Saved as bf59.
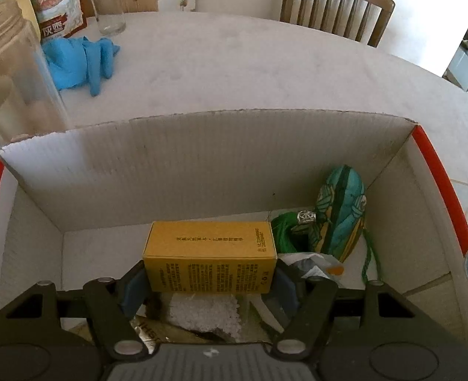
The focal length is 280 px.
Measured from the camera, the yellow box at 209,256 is 12.8 cm away.
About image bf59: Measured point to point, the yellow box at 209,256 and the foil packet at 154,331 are 6.3 cm apart.
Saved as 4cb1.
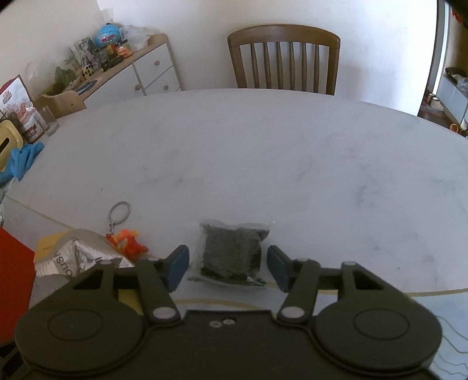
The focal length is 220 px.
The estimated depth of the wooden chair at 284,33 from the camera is 64.0 cm.
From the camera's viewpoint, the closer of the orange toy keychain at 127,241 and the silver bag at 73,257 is the silver bag.
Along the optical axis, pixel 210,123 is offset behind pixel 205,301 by 13.3 cm.
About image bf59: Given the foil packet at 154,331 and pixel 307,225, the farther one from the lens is pixel 307,225.
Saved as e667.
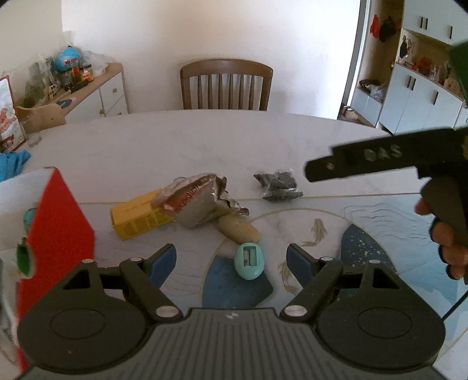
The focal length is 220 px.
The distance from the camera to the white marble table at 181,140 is 39.6 cm.
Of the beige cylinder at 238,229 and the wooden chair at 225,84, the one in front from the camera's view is the beige cylinder.
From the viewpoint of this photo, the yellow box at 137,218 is 22.5 cm away.
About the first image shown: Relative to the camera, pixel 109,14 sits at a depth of 35.2 cm.
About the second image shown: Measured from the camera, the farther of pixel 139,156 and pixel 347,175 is pixel 139,156.
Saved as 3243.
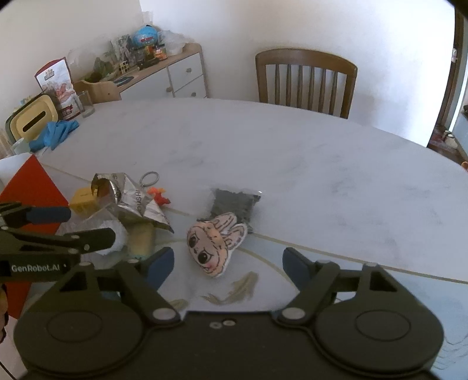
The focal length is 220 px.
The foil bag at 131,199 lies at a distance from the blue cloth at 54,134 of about 49.3 cm.
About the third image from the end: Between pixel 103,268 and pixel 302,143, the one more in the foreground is pixel 103,268.
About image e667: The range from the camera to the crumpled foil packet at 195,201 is 21.6 cm.
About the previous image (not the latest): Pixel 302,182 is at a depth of 32.6 cm.
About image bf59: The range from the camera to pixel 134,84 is 30.8 cm.
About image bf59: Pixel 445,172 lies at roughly 14.1 cm from the camera.
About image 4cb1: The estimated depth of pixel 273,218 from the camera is 18.5 cm.
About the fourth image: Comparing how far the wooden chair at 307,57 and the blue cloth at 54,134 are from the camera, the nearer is the blue cloth.
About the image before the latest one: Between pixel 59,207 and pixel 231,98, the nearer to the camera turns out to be pixel 59,207.
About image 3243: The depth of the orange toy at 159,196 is 24.6 cm.
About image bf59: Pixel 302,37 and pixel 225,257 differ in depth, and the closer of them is pixel 225,257.
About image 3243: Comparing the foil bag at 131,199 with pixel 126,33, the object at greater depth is pixel 126,33.
